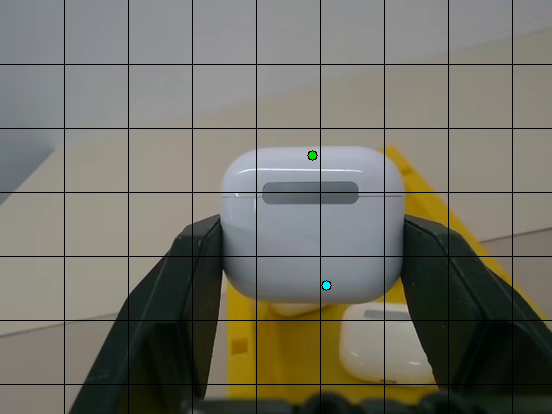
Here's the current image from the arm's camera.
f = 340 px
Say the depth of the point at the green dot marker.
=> 90 mm
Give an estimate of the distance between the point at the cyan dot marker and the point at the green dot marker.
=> 34 mm
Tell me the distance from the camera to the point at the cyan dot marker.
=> 88 mm
